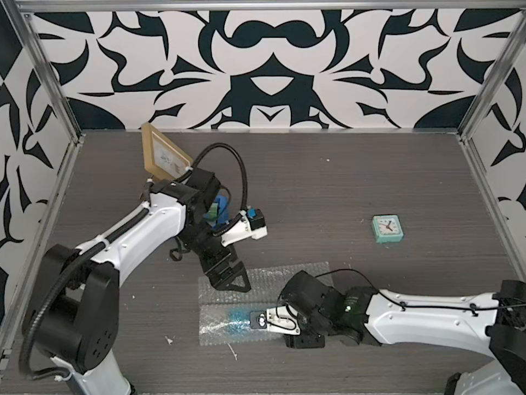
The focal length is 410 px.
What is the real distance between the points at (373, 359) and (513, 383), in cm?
40.5
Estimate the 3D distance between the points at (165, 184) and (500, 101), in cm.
96.8
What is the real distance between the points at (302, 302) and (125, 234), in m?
0.313
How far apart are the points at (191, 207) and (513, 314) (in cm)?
45.3
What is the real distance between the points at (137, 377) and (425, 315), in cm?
56.8
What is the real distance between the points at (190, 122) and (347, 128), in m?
0.477
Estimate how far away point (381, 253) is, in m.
0.987
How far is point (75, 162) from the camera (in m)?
1.181
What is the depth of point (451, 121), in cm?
126.3
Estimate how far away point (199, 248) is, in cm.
74.6
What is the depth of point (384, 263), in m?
0.966
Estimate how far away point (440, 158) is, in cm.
120.0
